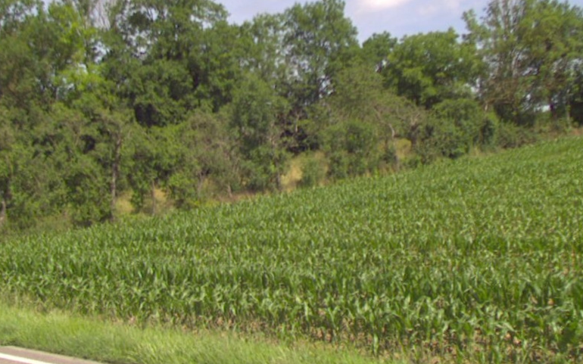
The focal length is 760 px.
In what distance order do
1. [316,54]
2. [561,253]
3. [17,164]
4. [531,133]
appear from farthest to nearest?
[316,54]
[531,133]
[17,164]
[561,253]

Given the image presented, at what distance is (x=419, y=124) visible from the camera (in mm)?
58833

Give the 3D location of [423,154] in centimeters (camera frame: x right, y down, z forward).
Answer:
(954, -199, 5683)

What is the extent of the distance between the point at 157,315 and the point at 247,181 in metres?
31.9

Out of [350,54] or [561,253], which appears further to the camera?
[350,54]

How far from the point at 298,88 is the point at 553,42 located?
69.5 feet

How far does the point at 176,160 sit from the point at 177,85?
69.5ft

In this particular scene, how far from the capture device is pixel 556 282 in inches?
566

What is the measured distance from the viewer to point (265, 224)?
29568 mm

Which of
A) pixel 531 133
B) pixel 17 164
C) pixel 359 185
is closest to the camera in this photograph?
pixel 17 164

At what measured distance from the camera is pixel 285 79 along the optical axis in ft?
225

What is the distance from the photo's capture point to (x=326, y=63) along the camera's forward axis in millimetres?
70289

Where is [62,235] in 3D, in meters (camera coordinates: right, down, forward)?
(-10.91, 2.49, 34.99)

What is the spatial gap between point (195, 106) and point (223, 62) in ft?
17.2

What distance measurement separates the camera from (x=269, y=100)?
4621cm

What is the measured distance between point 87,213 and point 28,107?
70.3ft

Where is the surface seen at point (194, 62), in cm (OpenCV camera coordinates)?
(-791, -944, 6115)

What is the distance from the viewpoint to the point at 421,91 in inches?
3159

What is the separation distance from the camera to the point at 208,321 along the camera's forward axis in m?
13.8

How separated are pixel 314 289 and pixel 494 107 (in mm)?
55965

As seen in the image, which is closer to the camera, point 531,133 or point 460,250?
point 460,250

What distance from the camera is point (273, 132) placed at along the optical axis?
46.0m

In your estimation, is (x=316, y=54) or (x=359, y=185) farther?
(x=316, y=54)
